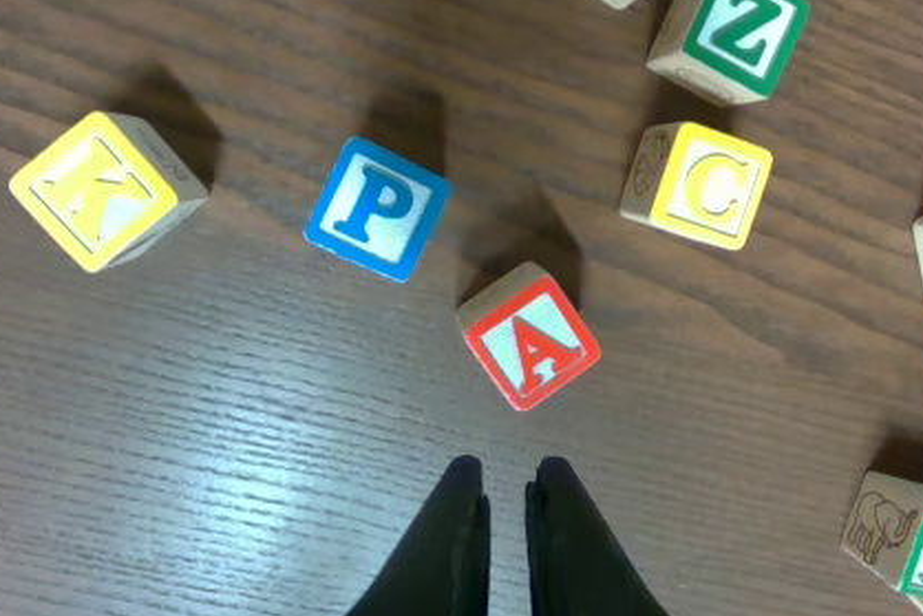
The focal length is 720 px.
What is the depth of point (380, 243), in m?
0.190
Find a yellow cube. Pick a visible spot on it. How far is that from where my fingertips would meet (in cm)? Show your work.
Where the fingertips would meet: at (495, 497), depth ≈ 9.5 cm
Yellow cube: at (701, 173), depth ≈ 20.1 cm
Forward = object depth - fingertip depth = 20.1 - 9.5 = 10.6 cm
Right of the fingertips ≈ 5.7 cm
Down from the fingertips ≈ -5.3 cm
Total distance = √(forward² + right² + down²) = √(10.6² + 5.7² + (-5.3)²) = 13.2 cm
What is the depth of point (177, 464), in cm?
21.9
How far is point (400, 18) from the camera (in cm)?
21.5
